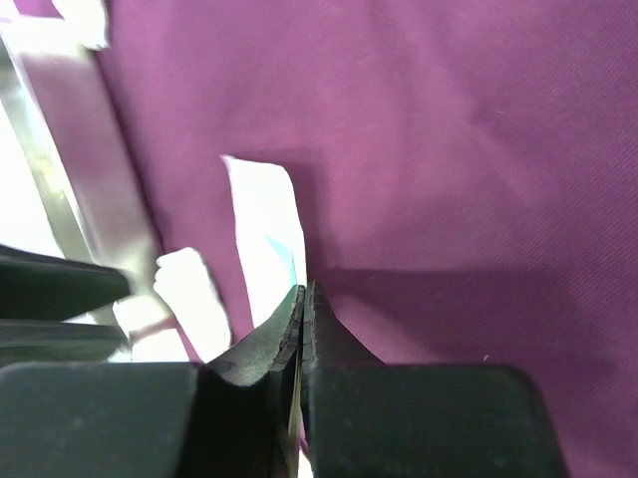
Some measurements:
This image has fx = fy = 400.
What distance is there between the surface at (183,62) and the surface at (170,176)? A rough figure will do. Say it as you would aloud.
three inches

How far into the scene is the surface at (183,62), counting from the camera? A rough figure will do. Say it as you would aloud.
seven inches

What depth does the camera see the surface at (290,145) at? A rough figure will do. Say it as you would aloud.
six inches

